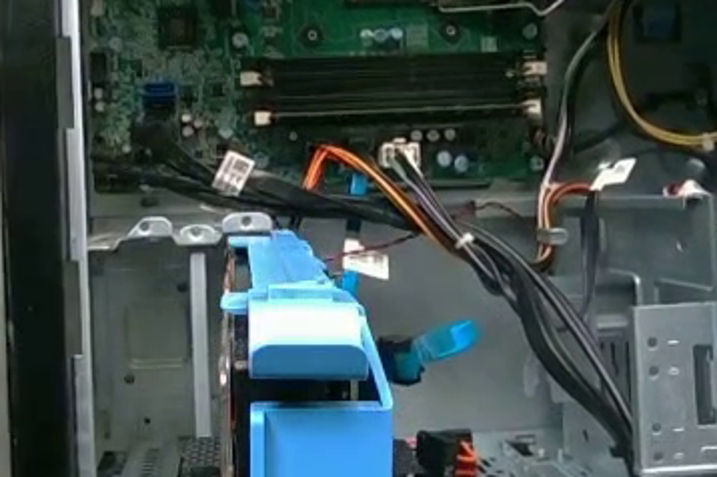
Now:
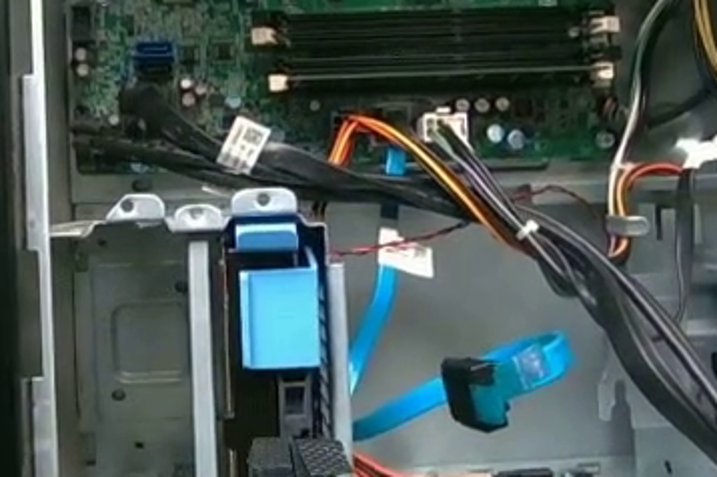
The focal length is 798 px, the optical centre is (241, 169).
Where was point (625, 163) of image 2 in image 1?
[552, 183]
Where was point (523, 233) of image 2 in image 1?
[460, 243]
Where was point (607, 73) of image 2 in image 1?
[536, 109]
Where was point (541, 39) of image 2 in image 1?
[483, 79]
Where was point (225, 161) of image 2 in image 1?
[218, 185]
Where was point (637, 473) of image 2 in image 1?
[564, 443]
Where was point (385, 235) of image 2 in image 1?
[349, 245]
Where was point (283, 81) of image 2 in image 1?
[266, 117]
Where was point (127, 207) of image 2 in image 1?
[144, 227]
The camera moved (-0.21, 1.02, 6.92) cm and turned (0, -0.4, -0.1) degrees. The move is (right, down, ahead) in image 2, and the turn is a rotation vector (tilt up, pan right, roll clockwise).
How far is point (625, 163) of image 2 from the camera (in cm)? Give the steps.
In image 1: (552, 183)
Lens distortion: small
With the camera's turn undone = (552, 183) rotated by (0, 0.4, 0.1) degrees = (558, 184)
Parallax in x = 558 - 625 = -67 px
Pixels from centre = 558 - 241 = 317 px
Depth = (focal length * move right - pixels from centre * move ahead) / parallax = (798 * (-0.21) - 317 * 6.92) / (-67) = (-167.58 - 2193.64) / (-67) = -2361.22 / (-67) = 35.2 cm
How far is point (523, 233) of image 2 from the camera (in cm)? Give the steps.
In image 1: (460, 243)
Lens distortion: small
With the camera's turn undone = (460, 243) rotated by (0, 0.4, 0.1) degrees = (466, 244)
Parallax in x = 466 - 523 = -57 px
Pixels from centre = 466 - 241 = 225 px
Depth = (focal length * move right - pixels from centre * move ahead) / parallax = (798 * (-0.21) - 225 * 6.92) / (-57) = (-167.58 - 1557) / (-57) = -1724.58 / (-57) = 30.3 cm
